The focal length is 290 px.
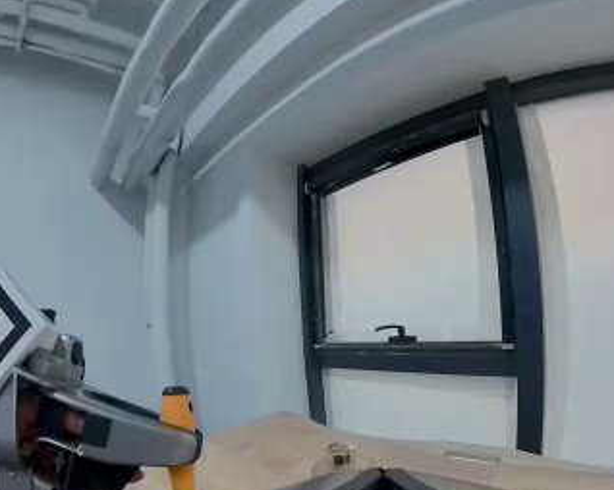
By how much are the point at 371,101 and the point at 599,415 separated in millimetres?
1166

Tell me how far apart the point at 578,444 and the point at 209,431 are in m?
1.55

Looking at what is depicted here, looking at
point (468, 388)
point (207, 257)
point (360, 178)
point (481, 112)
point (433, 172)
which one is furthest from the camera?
point (207, 257)

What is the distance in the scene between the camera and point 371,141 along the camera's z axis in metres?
1.09

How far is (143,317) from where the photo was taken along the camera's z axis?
151.3 centimetres

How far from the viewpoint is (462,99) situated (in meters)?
0.84

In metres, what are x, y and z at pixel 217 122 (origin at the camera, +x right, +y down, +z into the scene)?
(-0.399, -0.534, 1.317)

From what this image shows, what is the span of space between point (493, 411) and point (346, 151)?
1.08 metres

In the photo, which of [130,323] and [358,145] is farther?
[130,323]

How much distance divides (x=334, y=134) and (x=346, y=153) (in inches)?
3.73

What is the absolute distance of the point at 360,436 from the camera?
1.892 feet

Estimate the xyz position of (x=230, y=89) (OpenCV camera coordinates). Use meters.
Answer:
(-0.318, -0.616, 1.184)

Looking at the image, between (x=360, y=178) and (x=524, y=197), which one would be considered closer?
(x=524, y=197)

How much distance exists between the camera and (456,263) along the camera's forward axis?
32.22 inches

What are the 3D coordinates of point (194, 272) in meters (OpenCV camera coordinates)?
(-0.564, 0.123, 1.491)

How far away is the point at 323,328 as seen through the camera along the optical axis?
3.756 ft

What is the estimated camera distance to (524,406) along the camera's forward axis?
0.52 metres

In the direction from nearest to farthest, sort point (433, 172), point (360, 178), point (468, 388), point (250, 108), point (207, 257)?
1. point (468, 388)
2. point (433, 172)
3. point (360, 178)
4. point (250, 108)
5. point (207, 257)

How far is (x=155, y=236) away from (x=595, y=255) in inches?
66.80

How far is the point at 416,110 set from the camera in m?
0.95

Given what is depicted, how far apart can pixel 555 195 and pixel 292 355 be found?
1060 millimetres

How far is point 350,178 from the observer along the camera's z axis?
44.97 inches

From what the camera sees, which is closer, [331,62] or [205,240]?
[331,62]
